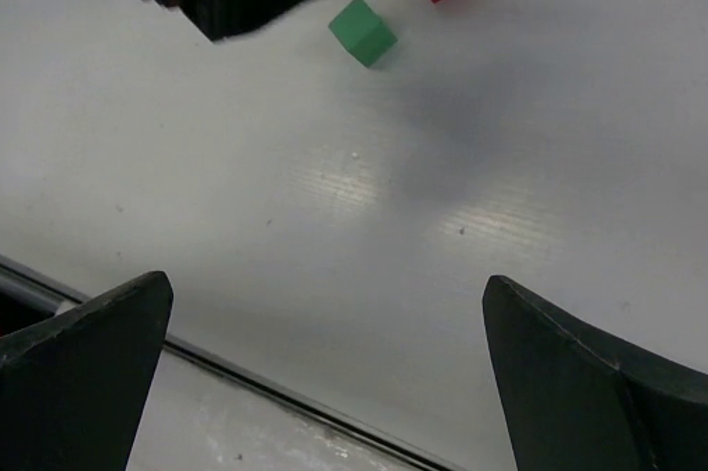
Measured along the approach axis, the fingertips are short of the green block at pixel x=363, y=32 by 0.245 m.
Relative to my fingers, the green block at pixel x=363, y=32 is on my right.
